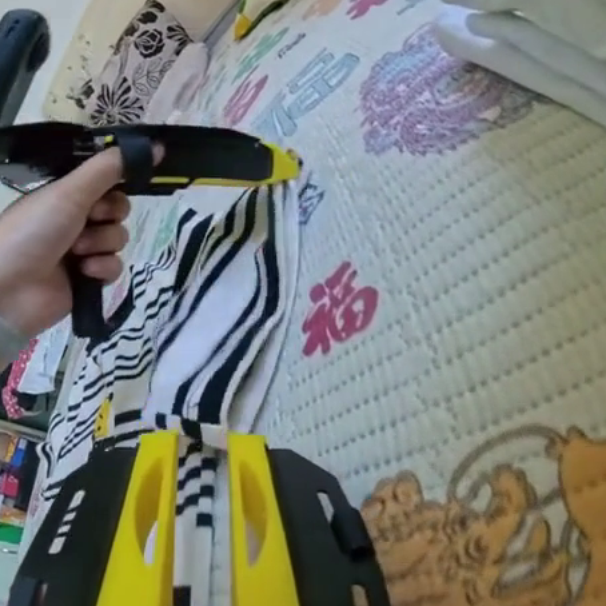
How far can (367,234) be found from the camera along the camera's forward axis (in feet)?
0.625

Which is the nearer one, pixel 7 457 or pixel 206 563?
pixel 206 563

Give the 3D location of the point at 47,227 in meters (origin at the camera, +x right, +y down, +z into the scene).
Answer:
(-0.124, -0.048, 0.167)

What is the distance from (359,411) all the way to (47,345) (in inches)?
63.27

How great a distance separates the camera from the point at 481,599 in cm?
7.5

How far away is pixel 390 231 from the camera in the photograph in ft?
0.588

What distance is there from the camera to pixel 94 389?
0.480 m

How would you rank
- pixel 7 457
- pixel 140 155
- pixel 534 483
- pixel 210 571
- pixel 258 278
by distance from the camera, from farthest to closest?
pixel 7 457, pixel 258 278, pixel 140 155, pixel 210 571, pixel 534 483

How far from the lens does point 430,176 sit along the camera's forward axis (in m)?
0.176

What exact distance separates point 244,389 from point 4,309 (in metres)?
0.140

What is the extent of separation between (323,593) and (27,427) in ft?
8.653

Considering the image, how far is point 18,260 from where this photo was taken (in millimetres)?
161

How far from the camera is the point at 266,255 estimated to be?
25.2 cm

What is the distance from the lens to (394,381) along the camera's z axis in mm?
138

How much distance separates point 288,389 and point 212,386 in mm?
58

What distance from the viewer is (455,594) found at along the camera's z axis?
0.080m

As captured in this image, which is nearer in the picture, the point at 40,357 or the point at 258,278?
the point at 258,278

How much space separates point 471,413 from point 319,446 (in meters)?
0.064

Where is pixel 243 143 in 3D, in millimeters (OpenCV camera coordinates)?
(-31, -100, 230)

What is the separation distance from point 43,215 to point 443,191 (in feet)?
0.614

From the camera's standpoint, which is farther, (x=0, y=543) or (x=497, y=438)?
(x=0, y=543)

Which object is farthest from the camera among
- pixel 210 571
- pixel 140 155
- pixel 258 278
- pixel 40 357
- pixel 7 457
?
pixel 7 457

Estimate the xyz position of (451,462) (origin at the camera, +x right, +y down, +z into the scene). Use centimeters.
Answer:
(4.8, 4.4, 10.6)
